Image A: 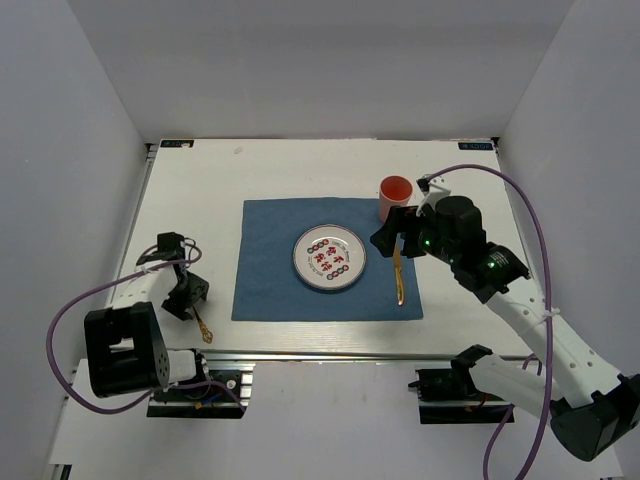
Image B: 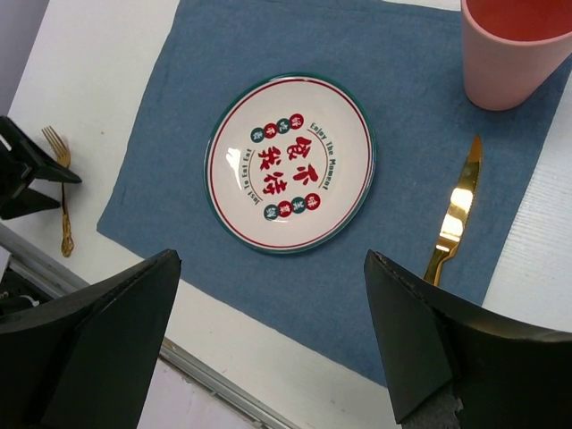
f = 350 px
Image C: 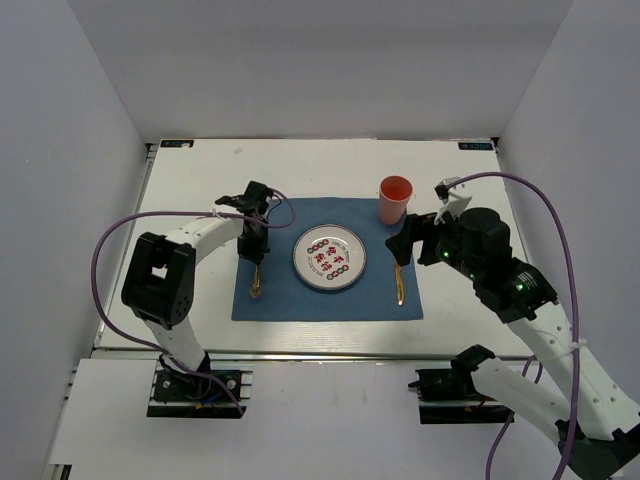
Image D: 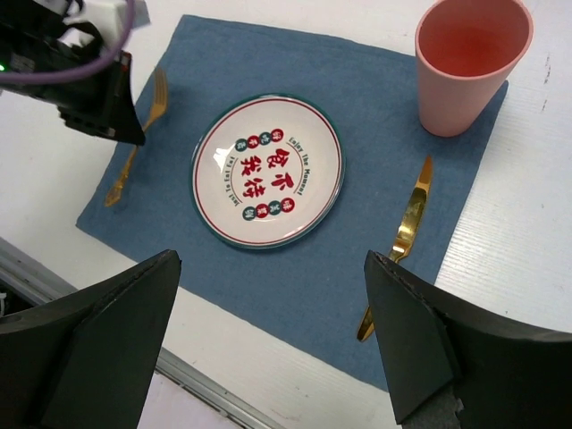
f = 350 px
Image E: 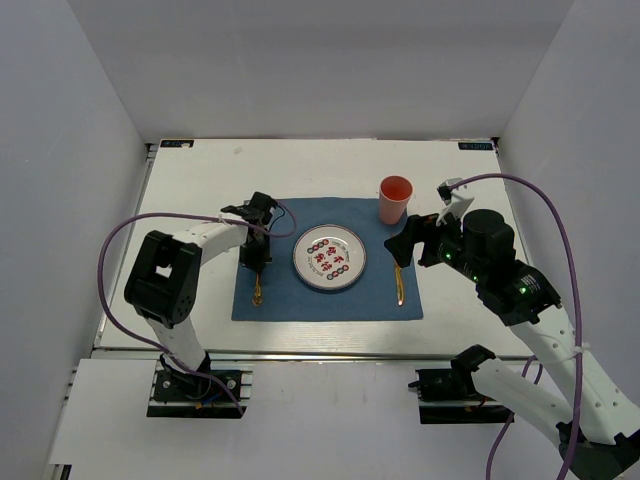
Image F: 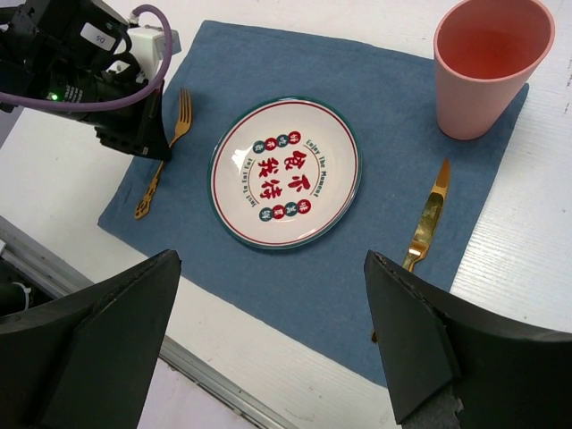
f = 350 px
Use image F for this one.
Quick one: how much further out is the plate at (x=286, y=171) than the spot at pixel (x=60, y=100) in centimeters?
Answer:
approximately 11.6 centimetres
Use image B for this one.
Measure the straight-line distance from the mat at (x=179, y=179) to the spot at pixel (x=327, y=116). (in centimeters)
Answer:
approximately 20.7 centimetres
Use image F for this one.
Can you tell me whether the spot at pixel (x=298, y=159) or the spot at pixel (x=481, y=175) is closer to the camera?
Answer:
the spot at pixel (x=481, y=175)
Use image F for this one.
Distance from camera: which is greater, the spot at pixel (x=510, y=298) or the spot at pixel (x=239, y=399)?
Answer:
the spot at pixel (x=239, y=399)
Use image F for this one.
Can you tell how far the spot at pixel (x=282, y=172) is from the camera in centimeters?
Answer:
approximately 45.0 centimetres
